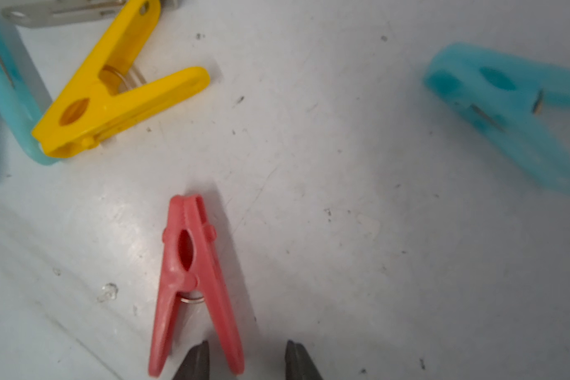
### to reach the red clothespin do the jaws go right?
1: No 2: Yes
1

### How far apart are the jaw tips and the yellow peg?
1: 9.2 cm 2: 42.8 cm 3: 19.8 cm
1

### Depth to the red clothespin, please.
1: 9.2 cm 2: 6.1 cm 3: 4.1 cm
1

